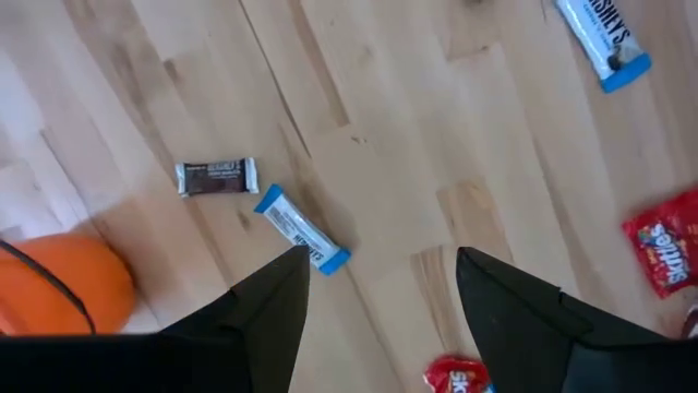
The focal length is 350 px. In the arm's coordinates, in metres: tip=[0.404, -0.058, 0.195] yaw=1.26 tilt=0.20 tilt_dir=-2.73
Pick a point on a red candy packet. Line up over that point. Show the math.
Red candy packet: at (662, 229)
Going straight down, the gripper lands at: (396, 176)
Error right in the image ≈ 0.211 m
Error up in the image ≈ -0.037 m
Image right, in the arm's axes = (cos(yaw), sin(yaw)) = (cos(1.26), sin(1.26)) = (0.306, 0.952)
Image up, in the arm's axes = (-sin(yaw), cos(yaw)) = (-0.952, 0.306)
Move = error right * image right + error up * image up = 0.211 * (0.306, 0.952) + (-0.037) * (-0.952, 0.306) = (0.100, 0.190) m
Goal = tip + move = (0.404, -0.058) + (0.100, 0.190) = (0.504, 0.132) m
Distance to move = sqrt(0.100^2 + 0.190^2) = 0.215 m
Lined up to begin with (within 0.02 m)? 0.215 >= 0.02, so no
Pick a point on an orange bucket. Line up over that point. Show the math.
Orange bucket: at (39, 311)
Going straight down, the gripper lands at: (396, 176)
Error right in the image ≈ -0.238 m
Error up in the image ≈ -0.082 m
Image right, in the arm's axes = (cos(yaw), sin(yaw)) = (cos(1.26), sin(1.26)) = (0.306, 0.952)
Image up, in the arm's axes = (-sin(yaw), cos(yaw)) = (-0.952, 0.306)
Move = error right * image right + error up * image up = -0.238 * (0.306, 0.952) + (-0.082) * (-0.952, 0.306) = (0.005, -0.252) m
Goal = tip + move = (0.404, -0.058) + (0.005, -0.252) = (0.409, -0.310) m
Distance to move = sqrt(0.005^2 + (-0.252)^2) = 0.252 m
Lined up to begin with (within 0.02 m)? 0.252 >= 0.02, so no
